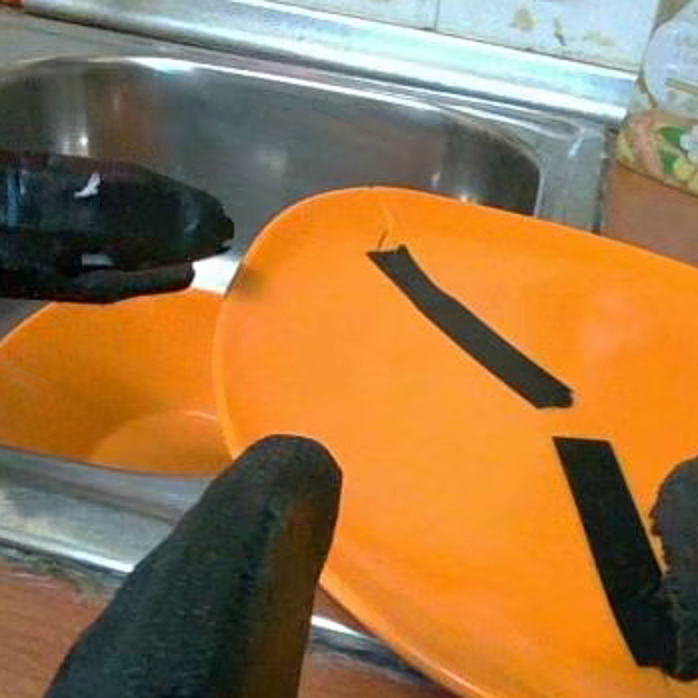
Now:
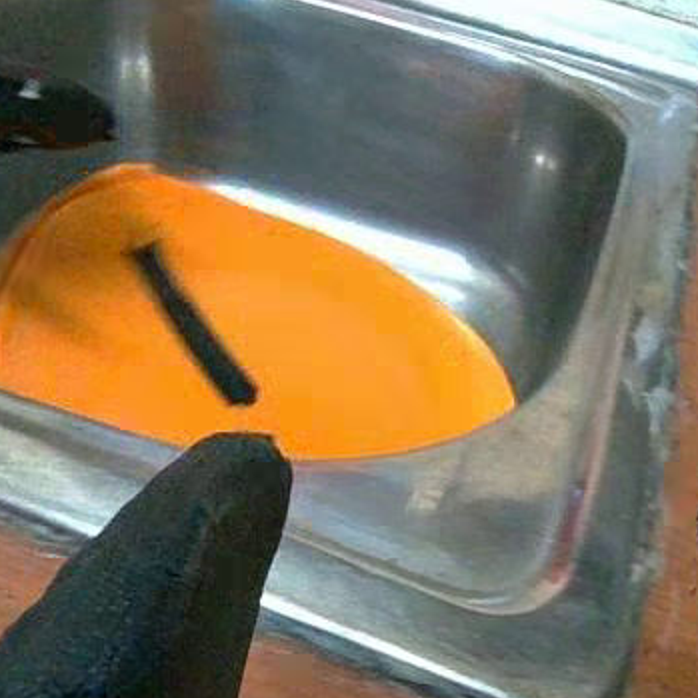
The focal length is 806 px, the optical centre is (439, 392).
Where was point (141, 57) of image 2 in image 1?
[81, 135]
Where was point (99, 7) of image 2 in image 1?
[39, 93]
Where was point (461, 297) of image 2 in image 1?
hidden
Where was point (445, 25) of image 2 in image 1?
[366, 83]
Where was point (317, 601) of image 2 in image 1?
hidden
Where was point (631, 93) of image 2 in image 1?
[541, 129]
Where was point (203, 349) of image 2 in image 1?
moved
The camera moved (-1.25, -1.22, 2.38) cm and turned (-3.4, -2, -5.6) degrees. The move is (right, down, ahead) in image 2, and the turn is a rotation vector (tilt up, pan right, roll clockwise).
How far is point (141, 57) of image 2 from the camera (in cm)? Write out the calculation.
In image 1: (81, 135)
Lens distortion: small
Corrected for the turn = (81, 135) rotated by (3.4, 2, 5.6) degrees = (136, 52)
Parallax in x = 136 − 141 = -5 px, too small to triangulate
Depth ≈ 49.9 cm
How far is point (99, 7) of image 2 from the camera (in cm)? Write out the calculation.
In image 1: (39, 93)
Lens distortion: small
Corrected for the turn = (39, 93) rotated by (3.4, 2, 5.6) degrees = (97, 6)
Parallax in x = 97 − 99 = -2 px, too small to triangulate
Depth ≈ 47.7 cm
